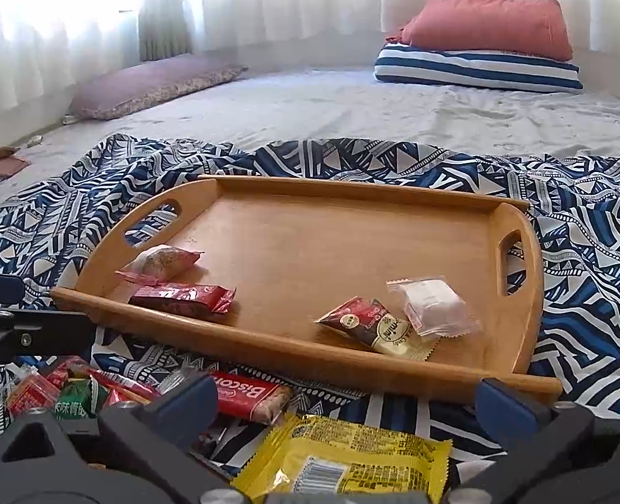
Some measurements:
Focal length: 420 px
Q: Which one is closer to the lens, the spot at pixel 609,30 or the spot at pixel 200,400, in this image?
A: The spot at pixel 200,400
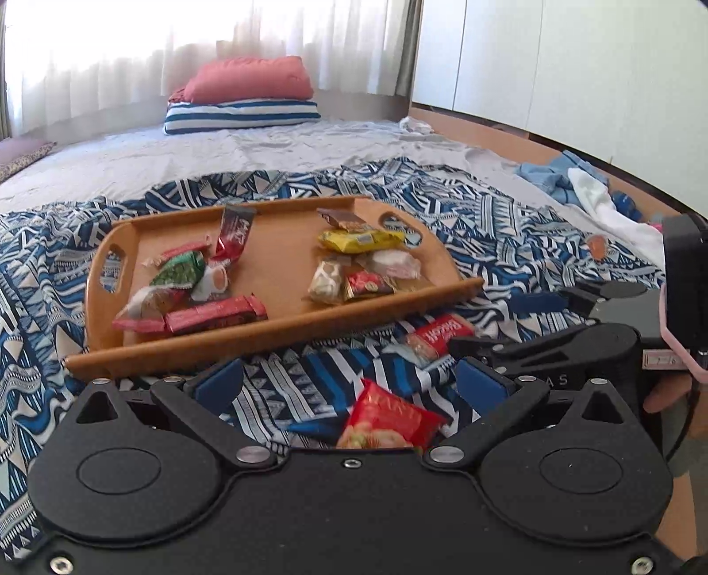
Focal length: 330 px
Q: Which one is closer to the lens, the spot at pixel 188,32 or the spot at pixel 305,500, in this image?
A: The spot at pixel 305,500
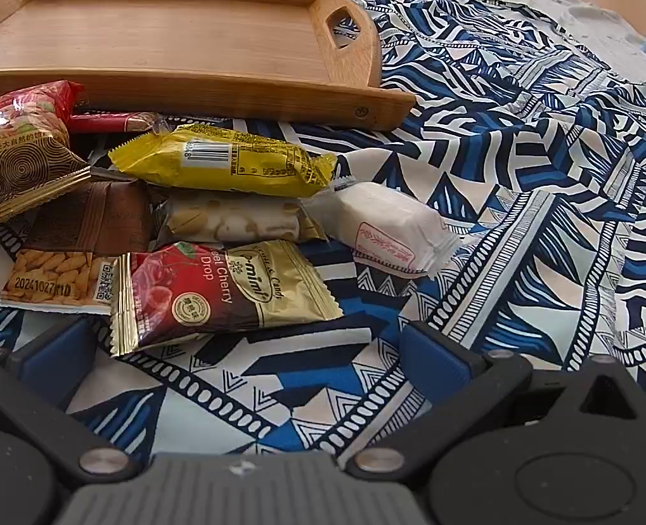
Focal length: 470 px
Q: Which one is closer to the lens, the spot at pixel 91,217 or the spot at pixel 111,374, in this image?
A: The spot at pixel 111,374
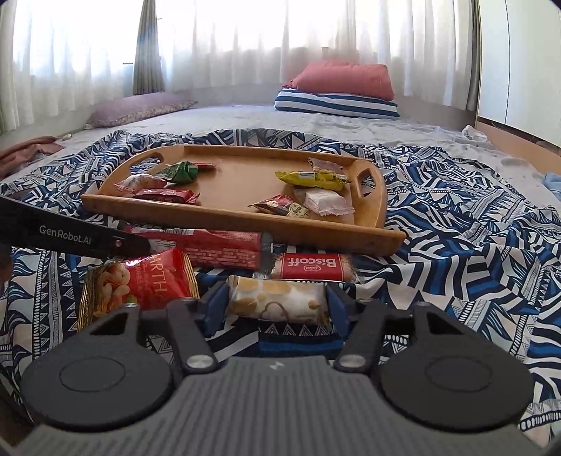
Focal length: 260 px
Q: Which one is closer to the lens, the spot at pixel 131,298 or the spot at pixel 178,95, in this image?
A: The spot at pixel 131,298
